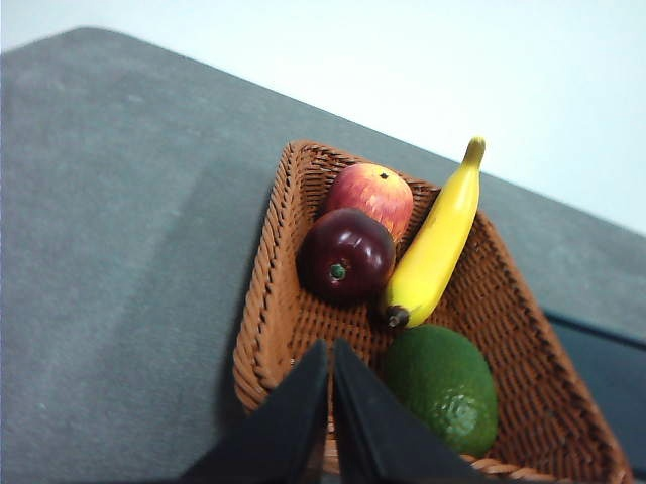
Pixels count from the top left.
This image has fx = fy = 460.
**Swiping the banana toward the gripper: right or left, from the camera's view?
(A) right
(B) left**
B

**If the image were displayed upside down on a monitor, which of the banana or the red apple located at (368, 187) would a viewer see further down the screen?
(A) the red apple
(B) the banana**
A

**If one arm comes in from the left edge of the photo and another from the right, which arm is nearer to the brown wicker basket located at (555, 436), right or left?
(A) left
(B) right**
B

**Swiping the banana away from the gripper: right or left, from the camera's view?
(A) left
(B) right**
B

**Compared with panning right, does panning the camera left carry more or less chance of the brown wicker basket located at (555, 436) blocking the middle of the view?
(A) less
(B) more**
A

